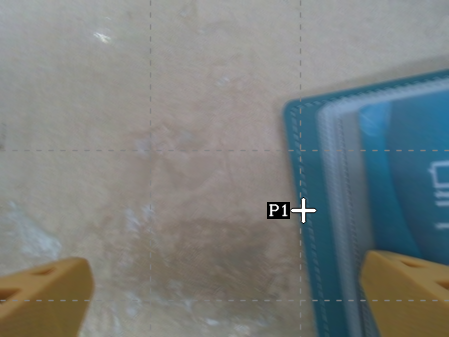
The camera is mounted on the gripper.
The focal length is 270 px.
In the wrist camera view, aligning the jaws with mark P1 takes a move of 3 centimetres right and 1 centimetre up.
